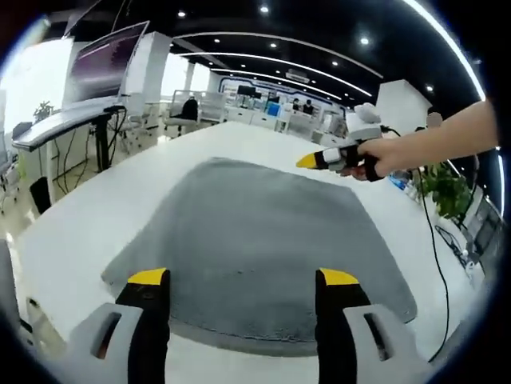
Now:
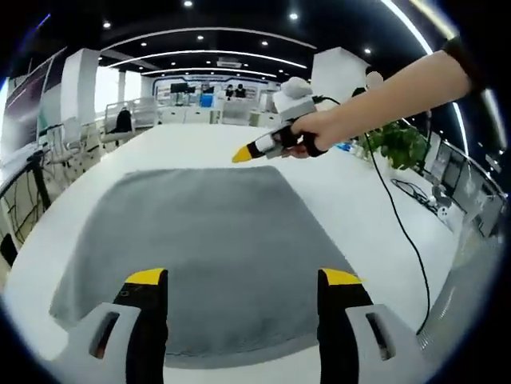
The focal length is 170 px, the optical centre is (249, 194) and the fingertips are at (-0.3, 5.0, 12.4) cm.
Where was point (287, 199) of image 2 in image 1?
[360, 217]
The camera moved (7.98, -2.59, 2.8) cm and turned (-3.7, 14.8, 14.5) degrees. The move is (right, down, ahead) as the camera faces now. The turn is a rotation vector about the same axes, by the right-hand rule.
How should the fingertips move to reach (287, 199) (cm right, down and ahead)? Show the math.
Same point in image 1: (360, 217)
Lens distortion: too large to triangulate
Estimated depth ~ 30.8 cm
Right of the camera = (x - centre x) * depth / focal length = (287 - 249) * 30.8 / 170 = 6.9 cm
Down from the camera = (y - centre y) * depth / focal length = (199 - 194) * 30.8 / 170 = 0.9 cm
From the fingertips = (right, down, depth) - fingertips = (6.9, 0.9, 30.8) - (-0.3, 5.0, 12.4) = (7.2, -4.1, 18.4) cm
Would the fingertips close on that exact spot? no
